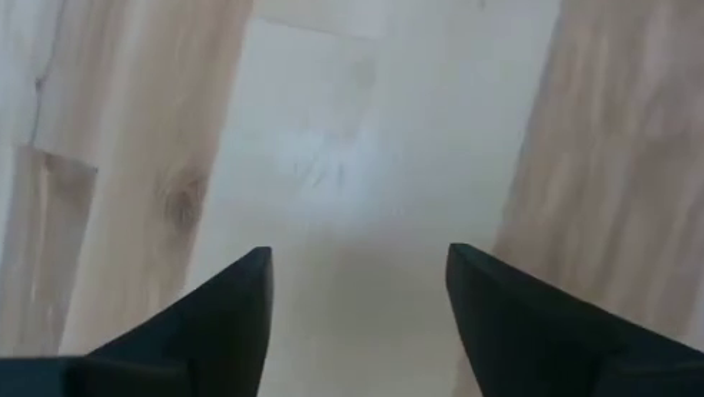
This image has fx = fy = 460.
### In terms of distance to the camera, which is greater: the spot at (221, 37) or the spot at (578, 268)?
The spot at (221, 37) is more distant.

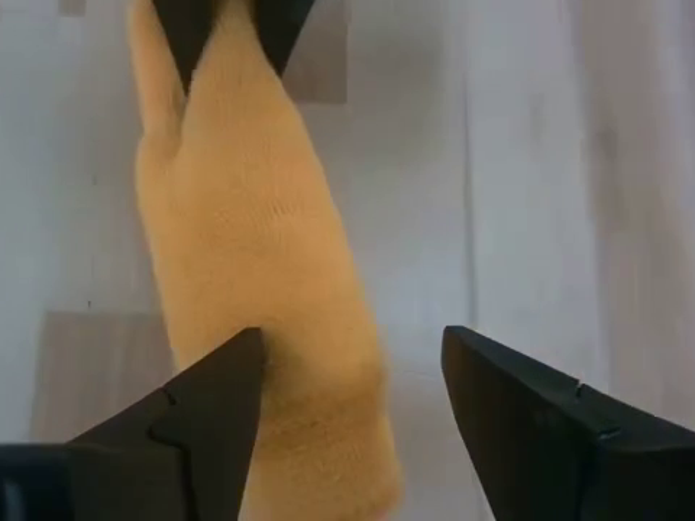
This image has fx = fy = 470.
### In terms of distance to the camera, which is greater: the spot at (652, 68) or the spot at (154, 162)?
The spot at (652, 68) is more distant.

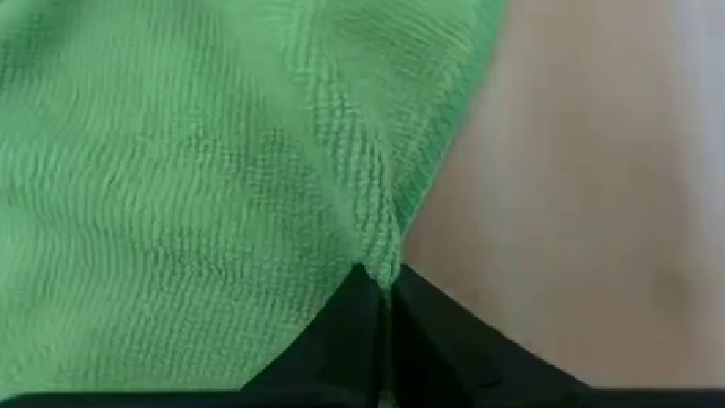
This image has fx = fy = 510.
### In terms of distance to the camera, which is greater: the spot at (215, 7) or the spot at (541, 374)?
The spot at (215, 7) is more distant.

